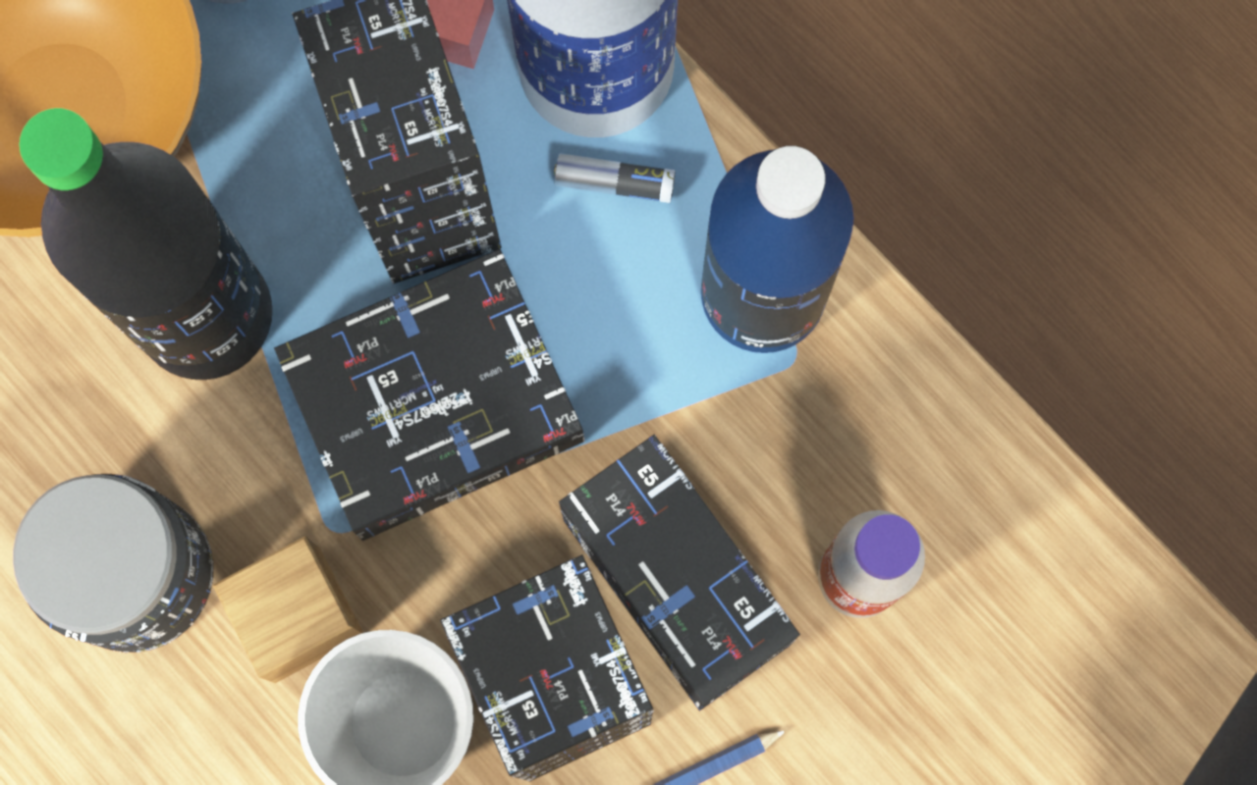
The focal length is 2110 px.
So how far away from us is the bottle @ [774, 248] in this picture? 0.987m
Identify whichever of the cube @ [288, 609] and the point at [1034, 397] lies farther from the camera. the point at [1034, 397]
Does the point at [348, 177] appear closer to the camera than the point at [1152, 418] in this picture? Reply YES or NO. YES
